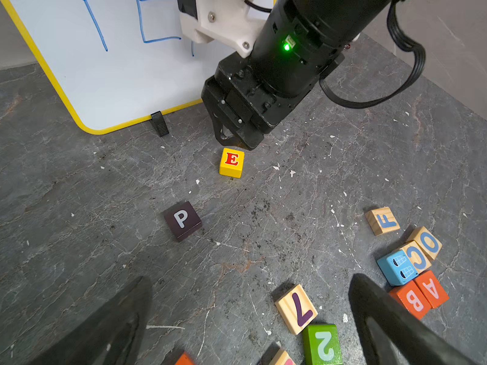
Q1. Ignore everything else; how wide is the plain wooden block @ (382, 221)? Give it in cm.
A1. approximately 3.4 centimetres

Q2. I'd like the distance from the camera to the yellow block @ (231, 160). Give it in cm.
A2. approximately 26.4 centimetres

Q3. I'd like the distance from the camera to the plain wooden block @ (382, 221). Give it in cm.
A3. approximately 26.5 centimetres

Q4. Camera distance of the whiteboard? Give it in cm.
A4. approximately 24.5 centimetres

